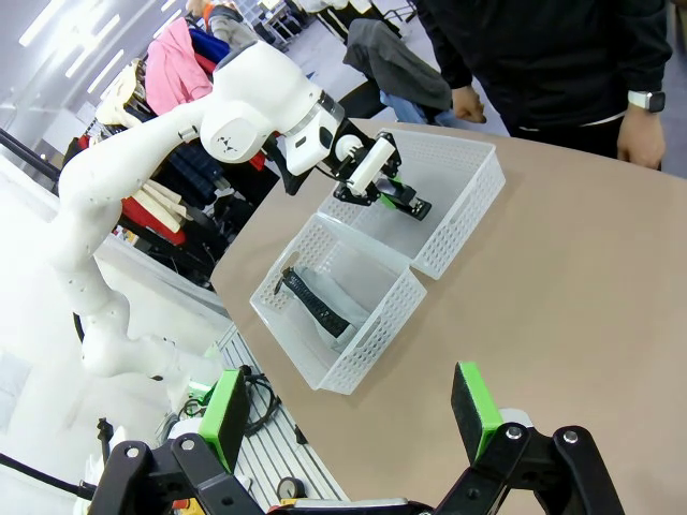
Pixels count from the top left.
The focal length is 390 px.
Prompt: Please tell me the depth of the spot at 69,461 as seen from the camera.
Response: 160.1 cm

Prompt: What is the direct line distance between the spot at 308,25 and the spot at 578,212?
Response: 591.3 cm

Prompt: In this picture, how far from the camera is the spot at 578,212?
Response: 45.2 cm

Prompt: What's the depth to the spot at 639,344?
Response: 32.6 cm

